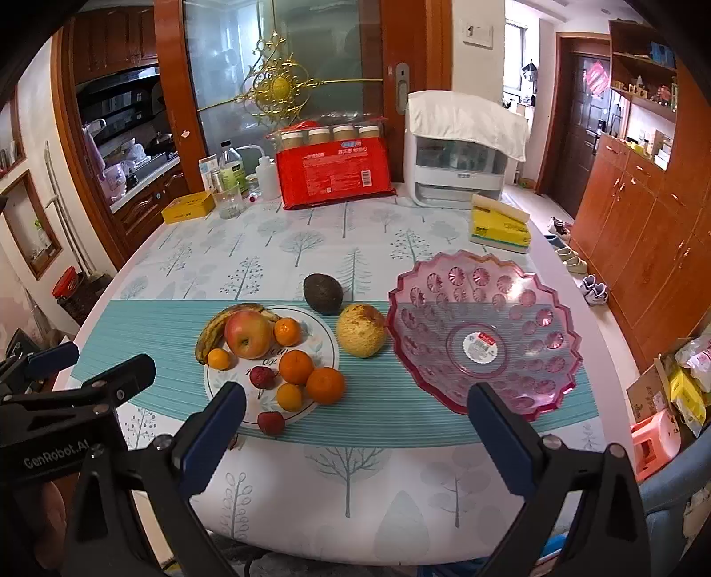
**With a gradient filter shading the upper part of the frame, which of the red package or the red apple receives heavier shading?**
the red package

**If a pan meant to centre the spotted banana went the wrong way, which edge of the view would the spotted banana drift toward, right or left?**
left

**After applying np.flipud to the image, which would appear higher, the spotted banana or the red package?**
the spotted banana

